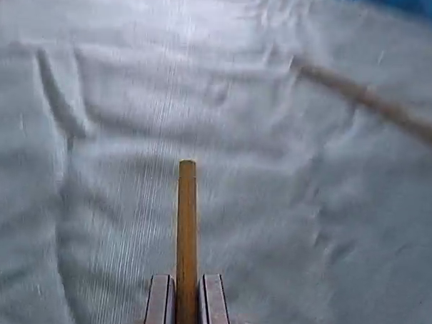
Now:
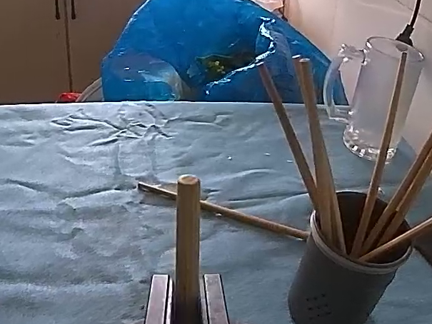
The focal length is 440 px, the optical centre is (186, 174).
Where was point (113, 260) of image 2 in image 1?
[272, 135]
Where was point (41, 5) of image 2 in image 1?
out of view
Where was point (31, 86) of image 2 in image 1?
out of view
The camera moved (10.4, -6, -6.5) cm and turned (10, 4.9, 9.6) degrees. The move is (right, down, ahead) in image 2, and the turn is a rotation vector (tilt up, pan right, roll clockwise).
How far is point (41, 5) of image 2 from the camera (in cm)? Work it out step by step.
Same point in image 1: out of view, so can't triangulate
Depth ≈ 136.6 cm
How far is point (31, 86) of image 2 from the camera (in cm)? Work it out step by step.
Same point in image 1: out of view, so can't triangulate
Depth ≈ 154.9 cm
